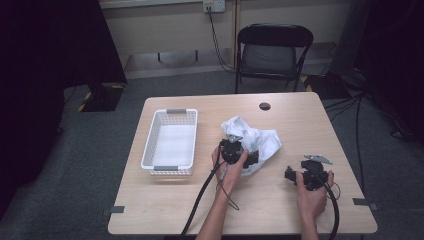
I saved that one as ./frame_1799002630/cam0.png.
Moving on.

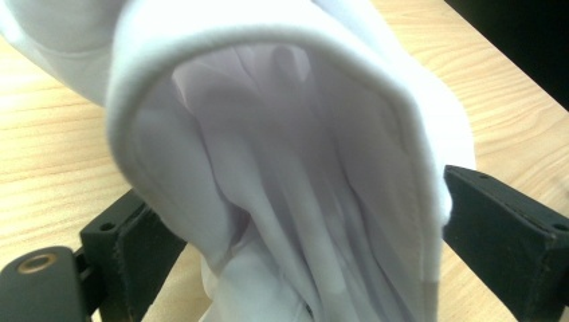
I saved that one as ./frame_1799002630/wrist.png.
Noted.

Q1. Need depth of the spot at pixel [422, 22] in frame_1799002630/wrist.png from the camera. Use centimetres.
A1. 33.1 cm.

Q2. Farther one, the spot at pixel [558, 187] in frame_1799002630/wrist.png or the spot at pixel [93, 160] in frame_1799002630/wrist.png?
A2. The spot at pixel [558, 187] in frame_1799002630/wrist.png.

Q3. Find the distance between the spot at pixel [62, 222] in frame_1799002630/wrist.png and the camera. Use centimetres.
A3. 12.0 cm.

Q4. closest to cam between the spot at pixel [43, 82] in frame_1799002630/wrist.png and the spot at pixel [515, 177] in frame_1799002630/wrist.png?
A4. The spot at pixel [43, 82] in frame_1799002630/wrist.png.

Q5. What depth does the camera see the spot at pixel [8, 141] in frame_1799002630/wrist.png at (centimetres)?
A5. 13.2 cm.

